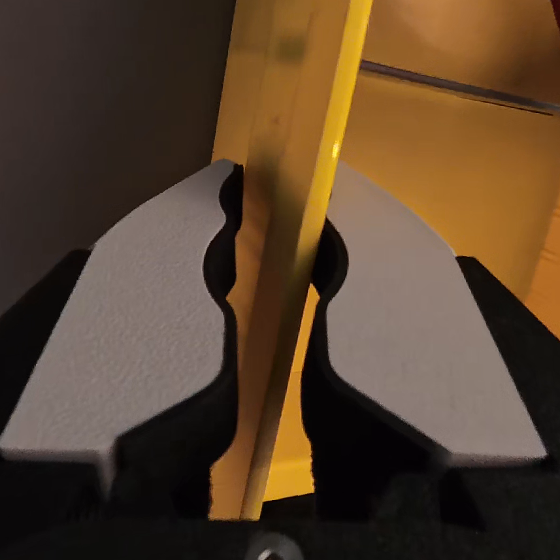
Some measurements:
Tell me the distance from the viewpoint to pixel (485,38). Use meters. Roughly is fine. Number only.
0.20
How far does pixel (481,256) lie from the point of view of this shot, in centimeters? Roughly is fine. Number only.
26
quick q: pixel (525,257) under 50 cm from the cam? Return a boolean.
true
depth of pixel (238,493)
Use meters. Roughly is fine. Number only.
0.14
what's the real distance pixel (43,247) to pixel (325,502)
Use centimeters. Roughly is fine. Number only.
15
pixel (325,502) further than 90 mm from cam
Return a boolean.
true
